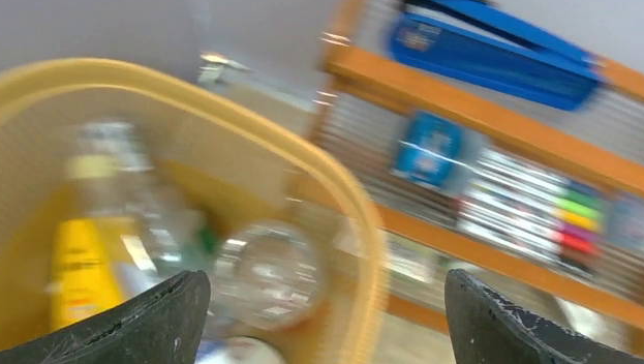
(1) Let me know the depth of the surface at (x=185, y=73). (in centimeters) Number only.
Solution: 61.6
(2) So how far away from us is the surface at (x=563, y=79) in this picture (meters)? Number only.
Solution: 0.301
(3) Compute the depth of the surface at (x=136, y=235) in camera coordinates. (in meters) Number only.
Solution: 0.319
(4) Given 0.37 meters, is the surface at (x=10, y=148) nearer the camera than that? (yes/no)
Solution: yes
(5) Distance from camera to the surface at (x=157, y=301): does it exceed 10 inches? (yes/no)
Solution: no
